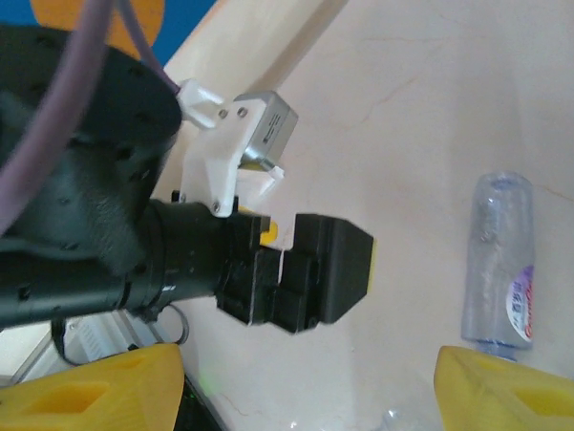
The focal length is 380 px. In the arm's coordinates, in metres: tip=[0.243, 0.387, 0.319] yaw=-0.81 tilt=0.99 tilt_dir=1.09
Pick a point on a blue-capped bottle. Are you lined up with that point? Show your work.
Blue-capped bottle: pixel (498, 311)
Spot straight below the gripper: (452, 397)
Error right in the picture ~ 0.050 m
Error up in the picture ~ 0.063 m
Picture right, in the arm's axes = (cos(yaw), sin(yaw)) = (cos(-0.81), sin(-0.81)) = (0.689, -0.724)
Picture up, in the arm's axes = (-sin(yaw), cos(yaw)) = (0.724, 0.689)
Move = error right * picture right + error up * picture up = 0.050 * (0.689, -0.724) + 0.063 * (0.724, 0.689) = (0.080, 0.007) m
Target = tip + move = (0.243, 0.387) + (0.080, 0.007) = (0.323, 0.394) m
Distance to move = sqrt(0.080**2 + 0.007**2) = 0.080 m
Lined up (within 0.02 m)? 0.080 >= 0.02, so no
